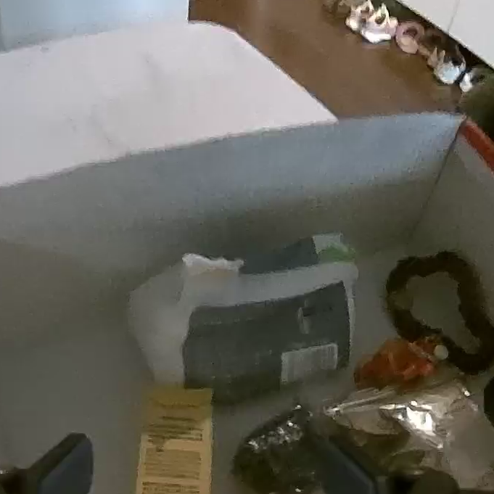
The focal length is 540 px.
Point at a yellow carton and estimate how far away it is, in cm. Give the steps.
Pixel: (171, 474)
Edges: (136, 473), (211, 479)
Size in pixels = sqrt((211 - 136)^2 + (479 - 473)^2) = 75 px
Real size: about 3.1 cm
Depth = focal length * real size / size in pixels = 540 * 3.1 / 75 = 22.3 cm
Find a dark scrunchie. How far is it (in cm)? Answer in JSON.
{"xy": [440, 306], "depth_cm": 29.8}
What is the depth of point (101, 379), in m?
0.274
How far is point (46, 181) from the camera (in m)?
0.205
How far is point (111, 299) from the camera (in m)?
0.274
